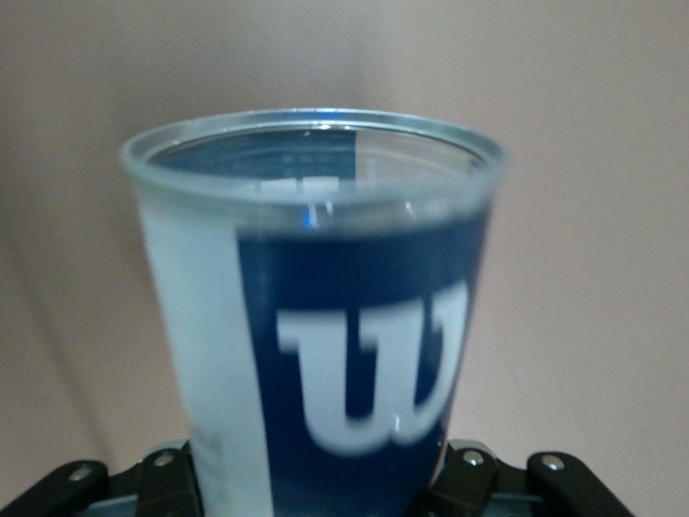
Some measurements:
**How far into the scene is the surface at <495, 255>, counting from the camera? Use a full sentence.**
Relative to the camera, the surface at <495, 255> sits at a depth of 7.9 inches.

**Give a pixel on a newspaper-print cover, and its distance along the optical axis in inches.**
There isn't a newspaper-print cover in this view.

**Judging from the image, how far is the surface at <311, 324> from the surface at <150, 484>? Use a full sentence.**
A string stretched from the surface at <311, 324> to the surface at <150, 484> would measure 2.5 inches.

